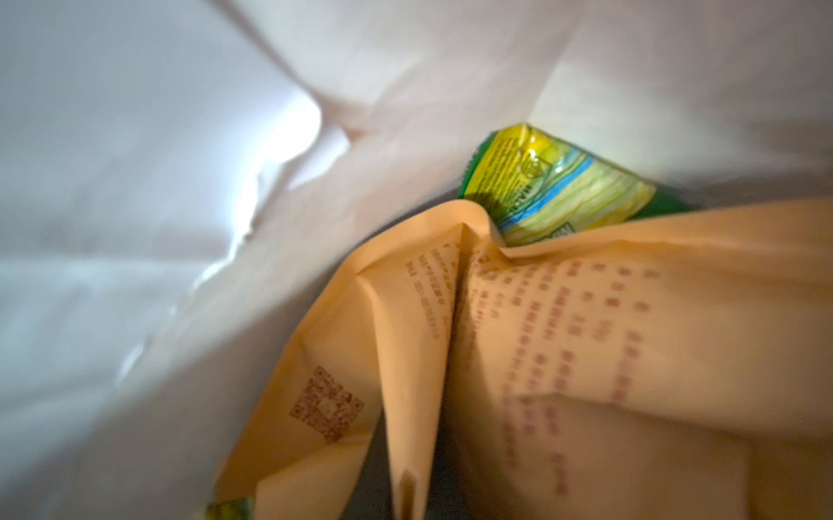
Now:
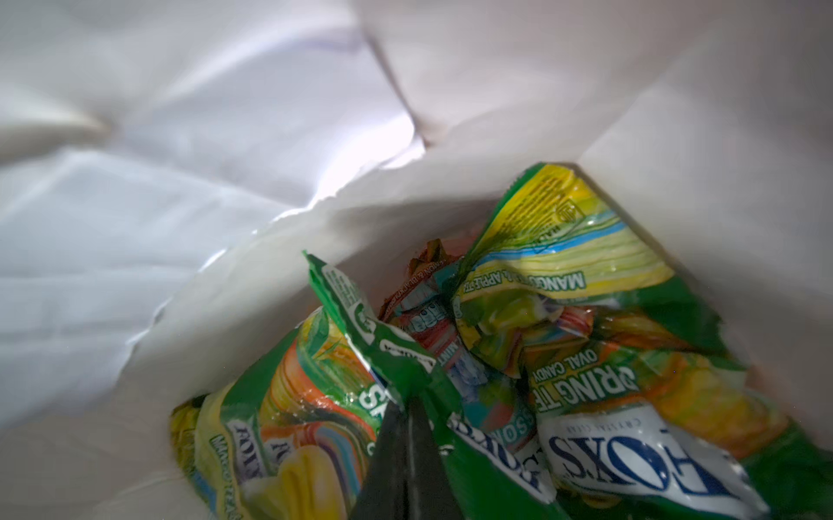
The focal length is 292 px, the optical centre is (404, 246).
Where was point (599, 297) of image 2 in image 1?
moved
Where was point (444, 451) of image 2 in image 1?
moved
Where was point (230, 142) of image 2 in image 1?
moved
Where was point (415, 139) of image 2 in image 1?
moved
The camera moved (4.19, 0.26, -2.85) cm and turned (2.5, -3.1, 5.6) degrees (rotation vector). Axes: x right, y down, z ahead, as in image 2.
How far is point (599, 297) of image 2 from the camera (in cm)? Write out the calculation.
In image 1: it moved, so can't triangulate
Depth by eye: about 10.6 cm
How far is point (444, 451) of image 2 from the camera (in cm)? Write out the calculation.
In image 1: it moved, so can't triangulate
Depth by eye: about 8.2 cm
